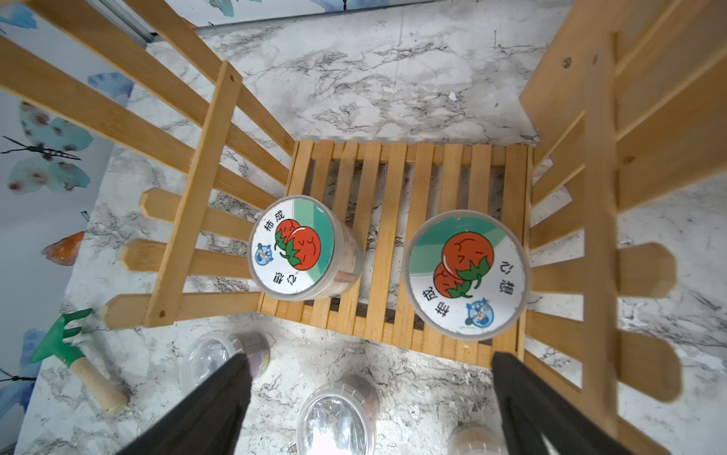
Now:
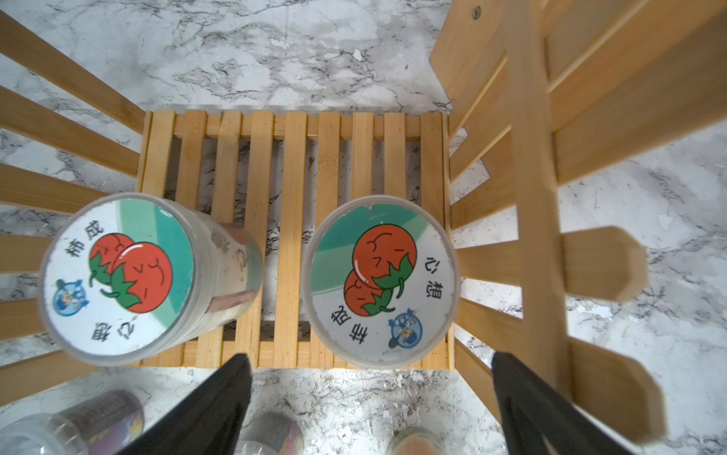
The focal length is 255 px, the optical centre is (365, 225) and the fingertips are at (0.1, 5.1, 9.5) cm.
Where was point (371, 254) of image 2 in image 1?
[457, 252]
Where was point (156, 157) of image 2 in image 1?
[299, 172]
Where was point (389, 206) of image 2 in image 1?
[474, 219]
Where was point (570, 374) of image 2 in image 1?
[617, 356]
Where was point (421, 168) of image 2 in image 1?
[503, 192]
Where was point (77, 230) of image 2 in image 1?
[270, 215]
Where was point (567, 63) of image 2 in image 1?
[631, 120]
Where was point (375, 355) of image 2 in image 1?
[454, 327]
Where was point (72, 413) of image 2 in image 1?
[238, 335]
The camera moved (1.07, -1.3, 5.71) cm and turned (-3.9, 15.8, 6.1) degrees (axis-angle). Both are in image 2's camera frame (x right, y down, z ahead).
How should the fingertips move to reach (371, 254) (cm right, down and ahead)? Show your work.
Match in image 1: (457, 252)
Lens distortion: small
With the camera's turn undone = (457, 252) rotated by (3.9, -15.8, -6.1) degrees = (384, 228)
Shift in y = 228 - 254 = -26 px
Pixels from centre = 228 - 225 = 3 px
Depth = (focal length * move down - pixels from centre * move ahead) / shift = (255 * (-1.3) - 3 * 5.71) / (-26) = (-331.5 - 17.13) / (-26) = -348.63 / (-26) = 13.4 cm
Right of the camera ≈ 0.4 cm
Down from the camera ≈ 1.4 cm
Offset = (right, down, depth) - fingertips = (0.4, 1.4, 13.4) - (0.1, 5.1, 9.5) = (0.3, -3.7, 3.9) cm
Is that point where the fingertips would close? no
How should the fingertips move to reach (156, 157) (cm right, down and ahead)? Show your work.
Match in image 1: (299, 172)
Lens distortion: small
With the camera's turn undone = (299, 172) rotated by (3.9, -15.8, -6.1) degrees = (207, 158)
Shift in x = 207 - 156 = 51 px
Pixels from centre = 207 - 365 = -158 px
Depth = (focal length * move right - pixels from centre * move ahead) / shift = (255 * 1.07 - (-158) * 5.71) / 51 = (272.85 - (-902.18)) / 51 = 1175.03 / 51 = 23.0 cm
Right of the camera ≈ -18.9 cm
Down from the camera ≈ -5.8 cm
Offset = (right, down, depth) - fingertips = (-18.9, -5.8, 23.0) - (0.1, 5.1, 9.5) = (-19.0, -10.9, 13.5) cm
Is that point where the fingertips would close? no
